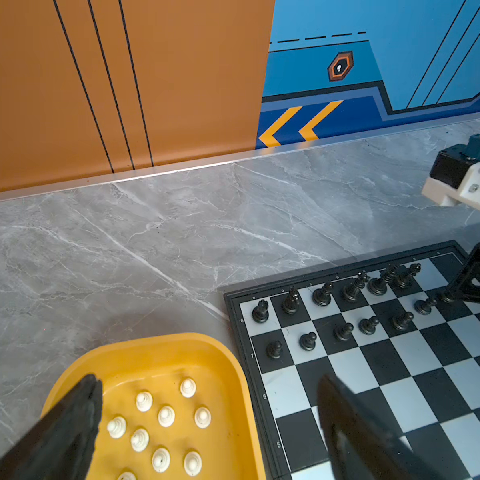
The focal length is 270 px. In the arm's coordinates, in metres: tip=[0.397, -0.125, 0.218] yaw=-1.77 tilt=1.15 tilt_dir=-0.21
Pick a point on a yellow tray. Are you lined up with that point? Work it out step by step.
Yellow tray: pixel (148, 364)
Going straight down, the gripper lands at: (206, 439)
Offset right in the image ≈ -0.057 m
Offset up in the image ≈ 0.056 m
Image right, in the arm's axes = (cos(yaw), sin(yaw)) = (cos(-1.77), sin(-1.77)) = (-0.198, -0.980)
Image up, in the arm's axes = (-sin(yaw), cos(yaw)) = (0.980, -0.198)
Move = offset right × image right + offset up × image up = -0.057 × (-0.198, -0.980) + 0.056 × (0.980, -0.198) = (0.066, 0.045) m
New position = tip + move = (0.397, -0.125) + (0.066, 0.045) = (0.463, -0.080) m
Length of the move = √(0.066² + 0.045²) = 0.080 m
Lined up (within 0.02 m)? 0.080 ≥ 0.02, so no
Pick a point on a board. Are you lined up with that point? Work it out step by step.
Board: pixel (457, 382)
Going straight down, the gripper lands at: (206, 439)
Offset right in the image ≈ 0.243 m
Offset up in the image ≈ 0.037 m
Image right, in the arm's axes = (cos(yaw), sin(yaw)) = (cos(-1.77), sin(-1.77)) = (-0.198, -0.980)
Image up, in the arm's axes = (-sin(yaw), cos(yaw)) = (0.980, -0.198)
Move = offset right × image right + offset up × image up = 0.243 × (-0.198, -0.980) + 0.037 × (0.980, -0.198) = (-0.012, -0.245) m
New position = tip + move = (0.397, -0.125) + (-0.012, -0.245) = (0.385, -0.370) m
Length of the move = √((-0.012)² + (-0.245)²) = 0.245 m
Lined up (within 0.02 m)? 0.245 ≥ 0.02, so no
